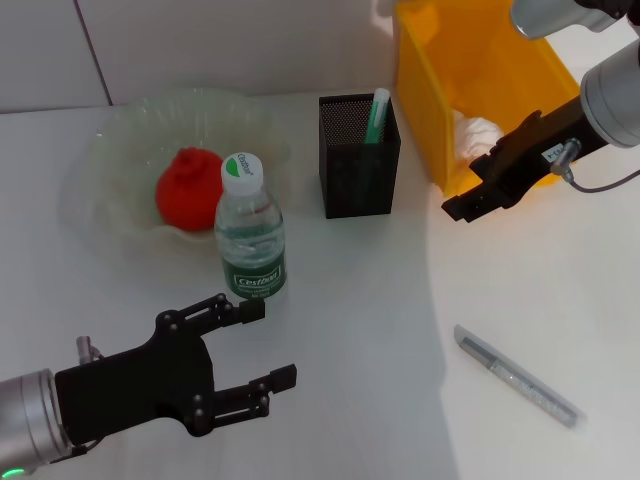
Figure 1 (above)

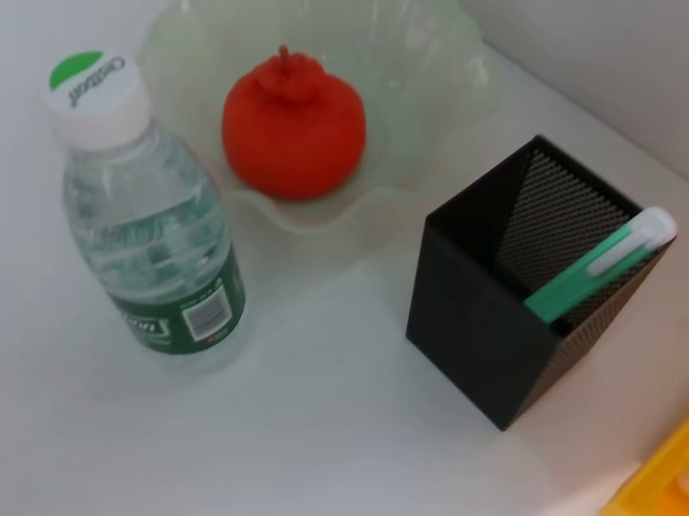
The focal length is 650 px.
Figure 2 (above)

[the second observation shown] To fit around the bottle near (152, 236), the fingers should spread 5 cm.
